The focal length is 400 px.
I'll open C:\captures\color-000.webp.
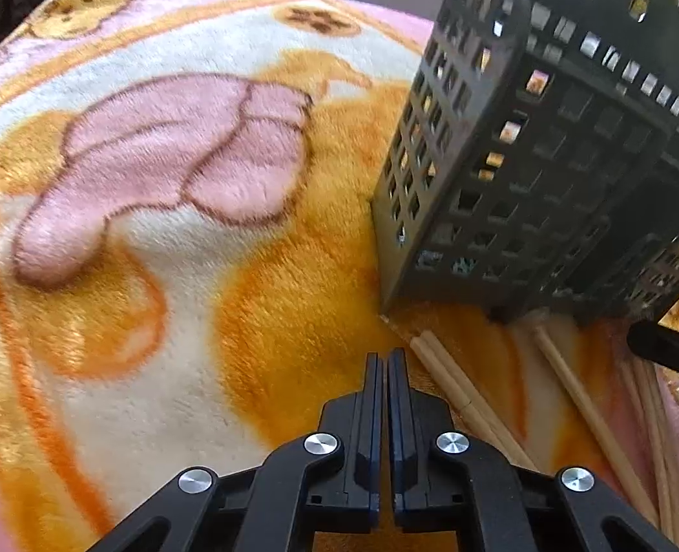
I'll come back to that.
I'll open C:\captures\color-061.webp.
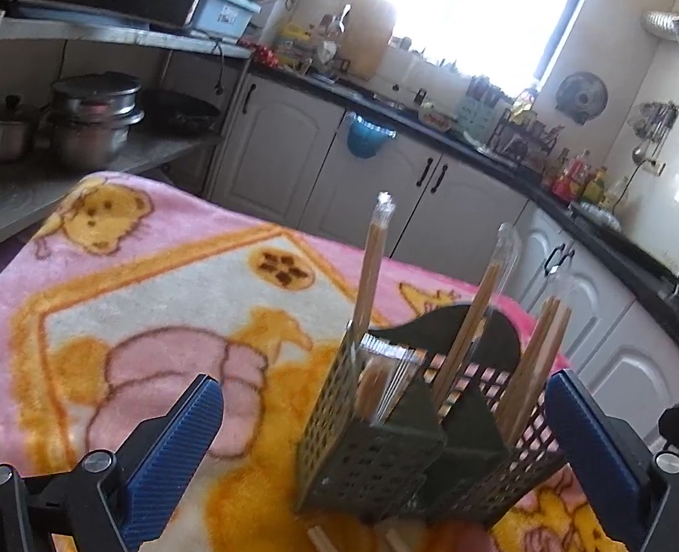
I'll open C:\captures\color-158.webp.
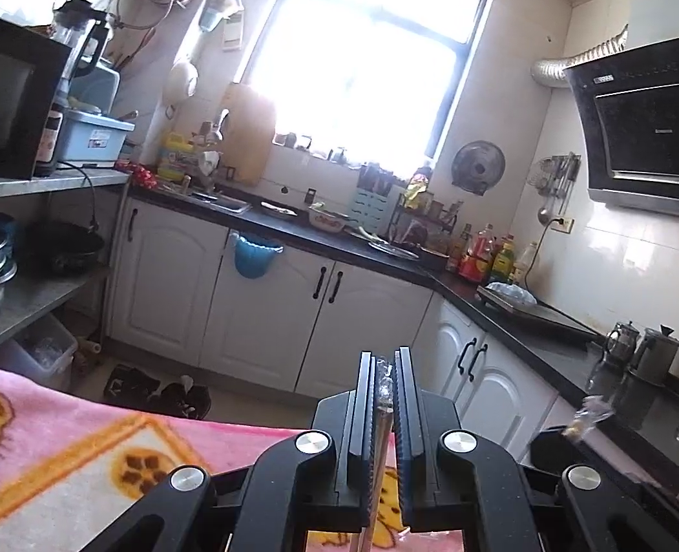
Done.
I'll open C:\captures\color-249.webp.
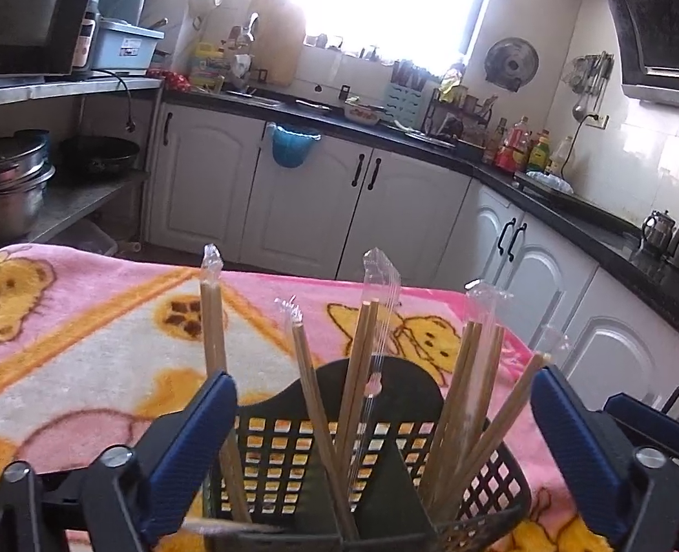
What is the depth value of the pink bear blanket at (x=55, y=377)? 0.300 m
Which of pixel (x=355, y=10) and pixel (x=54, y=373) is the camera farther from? pixel (x=355, y=10)
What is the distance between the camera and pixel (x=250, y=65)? 1.590 m
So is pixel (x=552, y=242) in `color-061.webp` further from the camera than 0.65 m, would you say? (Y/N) Y
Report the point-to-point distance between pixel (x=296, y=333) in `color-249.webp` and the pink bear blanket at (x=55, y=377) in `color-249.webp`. 0.285 m
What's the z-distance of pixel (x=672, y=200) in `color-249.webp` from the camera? 1.026 m
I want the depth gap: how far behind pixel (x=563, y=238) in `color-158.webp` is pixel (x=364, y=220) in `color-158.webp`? 0.358 m
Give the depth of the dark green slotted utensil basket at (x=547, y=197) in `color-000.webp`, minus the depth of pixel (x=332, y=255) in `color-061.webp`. -0.496 m
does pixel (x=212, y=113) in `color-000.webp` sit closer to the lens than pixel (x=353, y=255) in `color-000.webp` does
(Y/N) N
